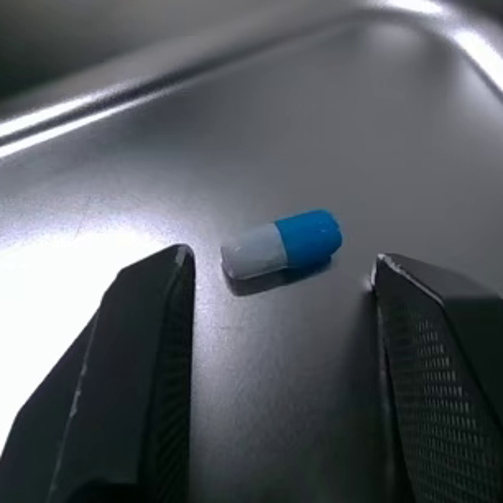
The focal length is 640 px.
Along its longest axis, the capsule at x=303, y=240 measures 0.020 m.
The camera depth at the capsule at x=303, y=240 is 0.105 m.
